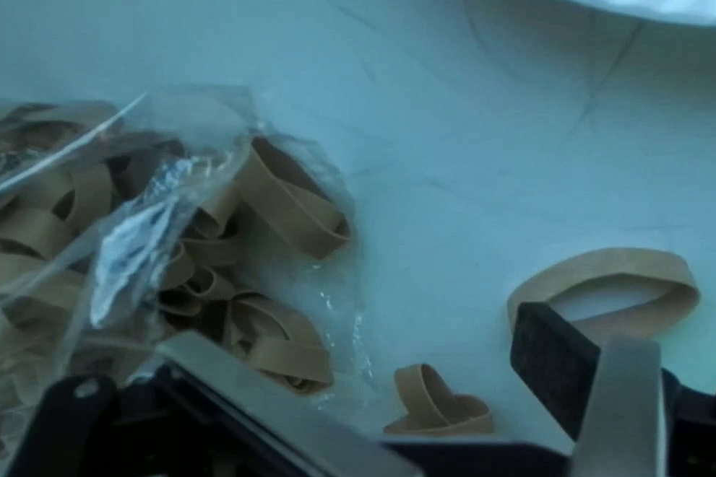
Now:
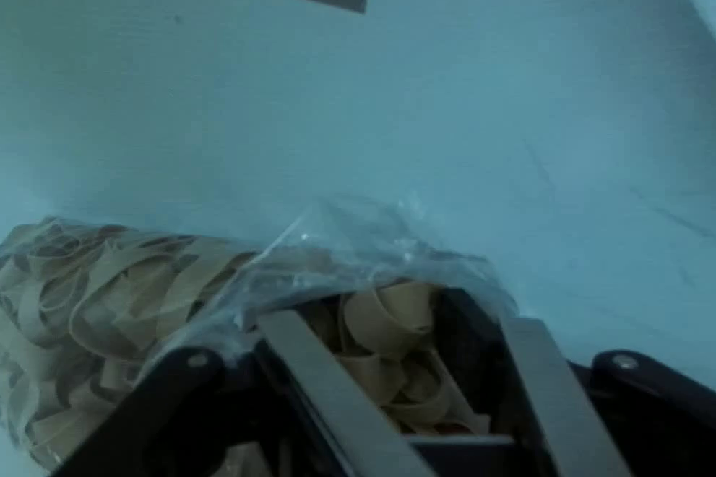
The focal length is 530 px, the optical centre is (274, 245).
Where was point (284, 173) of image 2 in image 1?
[62, 21]
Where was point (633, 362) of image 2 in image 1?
on the gripper
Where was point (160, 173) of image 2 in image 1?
out of view
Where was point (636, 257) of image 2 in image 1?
[349, 66]
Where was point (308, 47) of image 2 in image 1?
out of view
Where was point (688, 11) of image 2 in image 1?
out of view
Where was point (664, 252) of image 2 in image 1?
[367, 58]
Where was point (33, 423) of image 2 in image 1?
out of view
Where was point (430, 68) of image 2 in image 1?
out of view
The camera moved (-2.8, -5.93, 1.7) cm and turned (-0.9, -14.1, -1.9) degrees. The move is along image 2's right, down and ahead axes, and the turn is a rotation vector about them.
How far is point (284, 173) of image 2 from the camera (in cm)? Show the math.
Same point in image 1: (62, 21)
Lens distortion: small
Without the rotation = (62, 21) rotated by (0.9, 14.1, 1.9) degrees = (208, 21)
Shift in y = 21 - 173 = -152 px
Pixels from centre = 21 - 245 = -224 px
Depth = (focal length · move down - pixels from centre · move ahead) / shift = (530 · (-5.93) - (-224) · 1.7) / (-152) = (-3142.9 - (-380.8)) / (-152) = -2762.1 / (-152) = 18.2 cm
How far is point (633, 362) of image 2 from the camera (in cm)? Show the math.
Same point in image 1: it moves with the camera, so can't triangulate
Depth ≈ 11.8 cm
